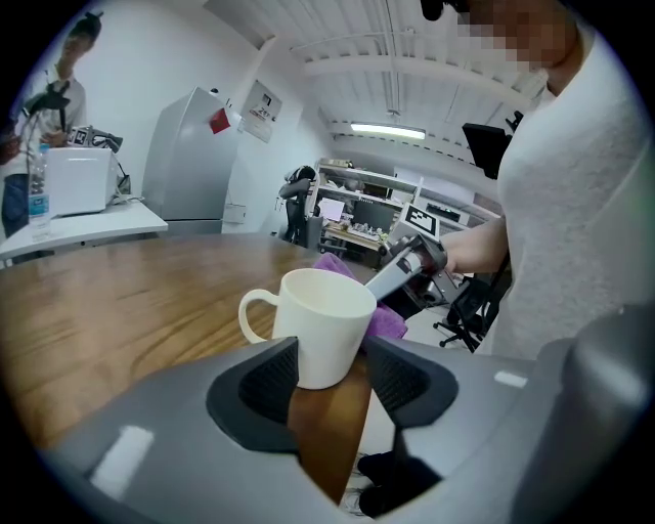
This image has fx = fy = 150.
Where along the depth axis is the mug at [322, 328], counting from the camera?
10.1 cm.
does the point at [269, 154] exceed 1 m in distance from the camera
Yes.
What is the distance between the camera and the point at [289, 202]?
215.5 cm.
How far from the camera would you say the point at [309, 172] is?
124.7 cm.
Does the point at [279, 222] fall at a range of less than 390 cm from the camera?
Yes.
